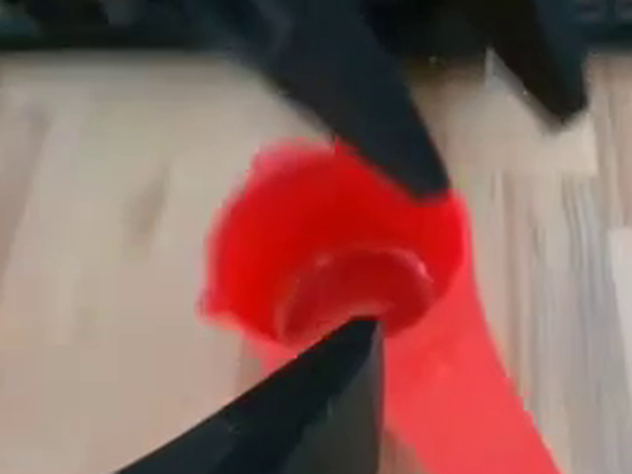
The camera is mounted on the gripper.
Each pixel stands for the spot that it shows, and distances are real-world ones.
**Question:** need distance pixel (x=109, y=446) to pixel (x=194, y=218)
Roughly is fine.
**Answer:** 4 inches.

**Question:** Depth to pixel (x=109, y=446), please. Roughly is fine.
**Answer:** 10 inches.

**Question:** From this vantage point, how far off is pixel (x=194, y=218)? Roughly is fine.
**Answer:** 12 inches.

